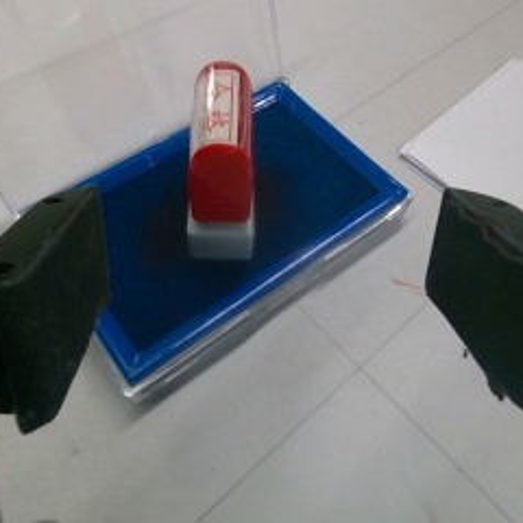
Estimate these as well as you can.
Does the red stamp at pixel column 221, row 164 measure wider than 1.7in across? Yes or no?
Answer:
no
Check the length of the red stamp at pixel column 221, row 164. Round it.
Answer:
3in
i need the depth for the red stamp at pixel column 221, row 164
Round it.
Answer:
6in
